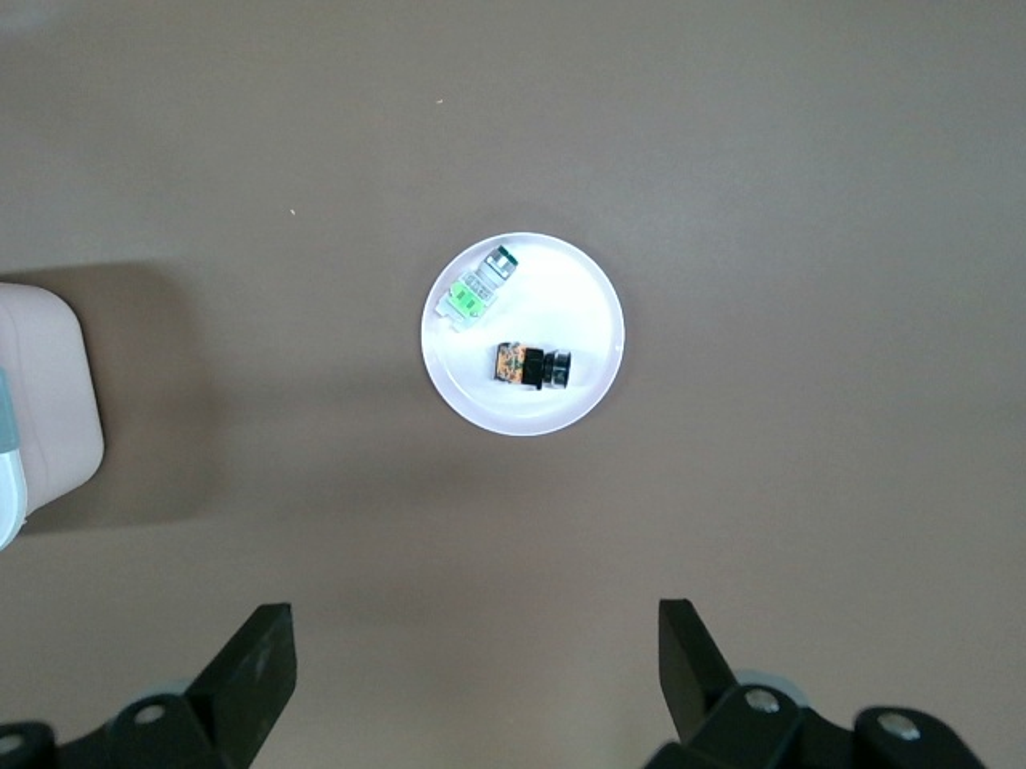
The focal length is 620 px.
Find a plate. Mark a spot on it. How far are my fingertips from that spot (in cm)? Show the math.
Where the fingertips would meet: at (475, 612), depth ≈ 16.4 cm
Plate: at (557, 303), depth ≈ 57.2 cm
Ahead = object depth - fingertip depth = 57.2 - 16.4 = 40.8 cm
Right of the fingertips ≈ 4.8 cm
Down from the fingertips ≈ -13.7 cm
Straight-line distance = √(ahead² + right² + down²) = √(40.8² + 4.8² + (-13.7)²) = 43.3 cm
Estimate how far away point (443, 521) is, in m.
0.61
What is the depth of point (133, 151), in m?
0.57
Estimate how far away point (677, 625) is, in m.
0.13
